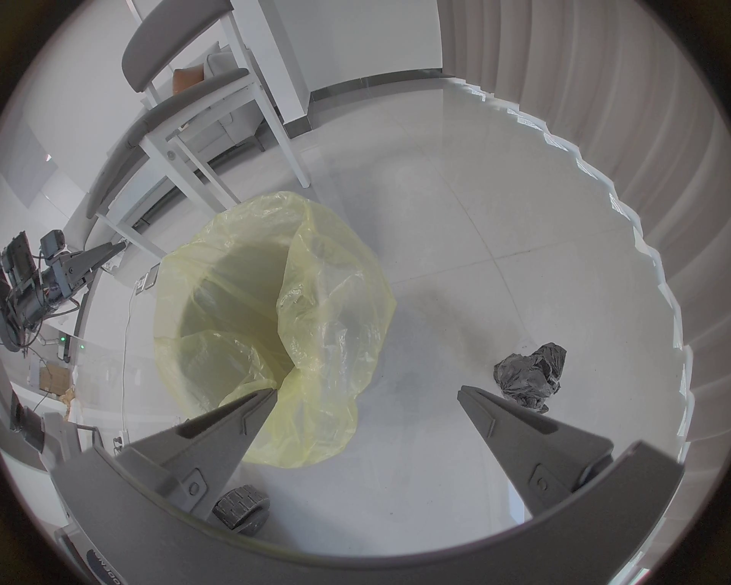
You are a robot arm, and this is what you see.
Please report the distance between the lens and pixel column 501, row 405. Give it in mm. roughly 60 mm
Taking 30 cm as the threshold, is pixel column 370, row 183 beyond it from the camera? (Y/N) Y
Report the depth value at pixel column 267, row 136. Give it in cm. roughly 103.9 cm
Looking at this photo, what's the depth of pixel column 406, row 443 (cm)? roughly 29.9 cm
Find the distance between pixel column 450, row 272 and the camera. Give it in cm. roughly 41.2 cm
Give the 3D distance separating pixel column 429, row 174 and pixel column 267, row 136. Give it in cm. roughly 120.7 cm
